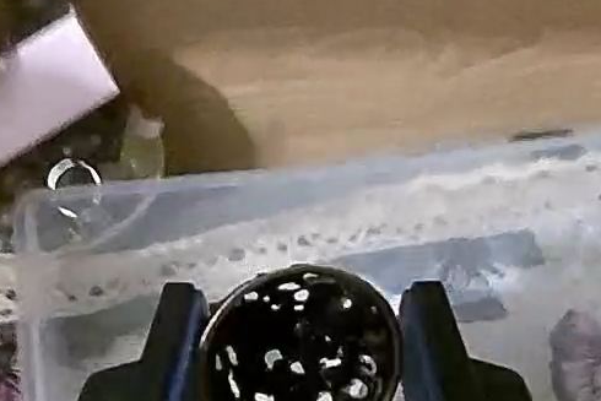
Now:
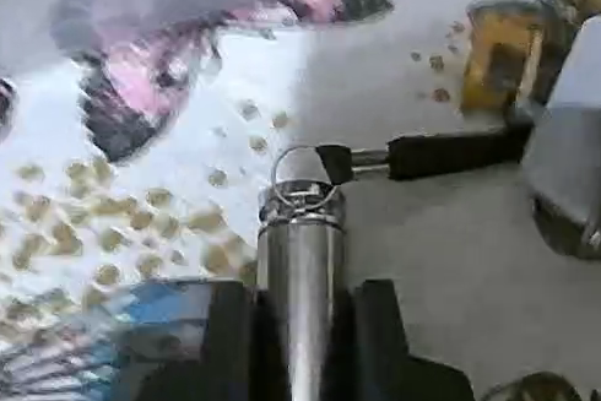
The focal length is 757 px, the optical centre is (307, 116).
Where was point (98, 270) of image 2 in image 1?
out of view
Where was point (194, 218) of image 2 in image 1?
out of view
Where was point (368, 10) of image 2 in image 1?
out of view
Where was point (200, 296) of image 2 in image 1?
out of view
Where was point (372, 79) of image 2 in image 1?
out of view
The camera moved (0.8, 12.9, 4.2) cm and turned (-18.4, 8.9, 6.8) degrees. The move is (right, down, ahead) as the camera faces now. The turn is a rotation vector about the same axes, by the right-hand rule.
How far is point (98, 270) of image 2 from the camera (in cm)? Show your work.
Match in image 1: out of view, so can't triangulate
Depth ≈ 13.5 cm
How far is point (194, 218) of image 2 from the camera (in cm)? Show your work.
Match in image 1: out of view, so can't triangulate
Depth ≈ 14.4 cm
